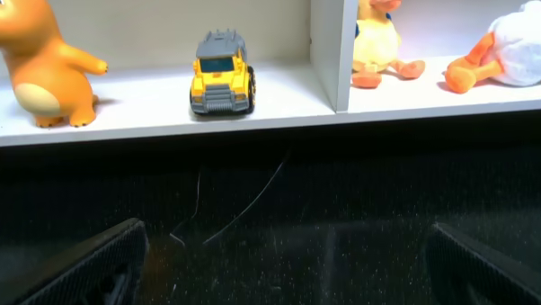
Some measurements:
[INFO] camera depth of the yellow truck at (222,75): 27.5 centimetres.
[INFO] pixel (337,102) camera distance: 29.0 centimetres.
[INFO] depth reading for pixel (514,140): 39.5 centimetres.
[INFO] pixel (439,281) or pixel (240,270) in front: Pixel (439,281).
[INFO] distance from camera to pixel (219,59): 27.1 centimetres.
